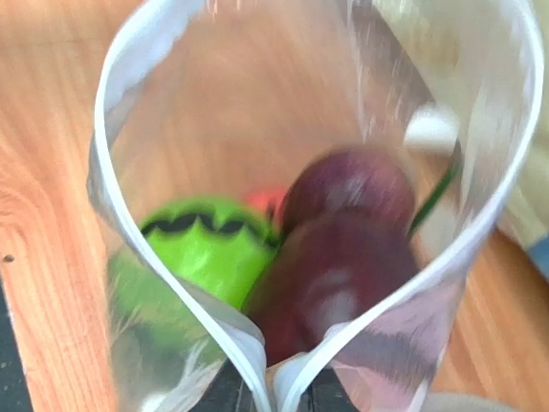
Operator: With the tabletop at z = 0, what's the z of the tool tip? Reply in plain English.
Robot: The drop is 22.6 cm.
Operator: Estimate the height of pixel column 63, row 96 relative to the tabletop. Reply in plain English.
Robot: Its height is 0.0 cm.
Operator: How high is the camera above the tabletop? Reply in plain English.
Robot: The camera is at 37.1 cm.
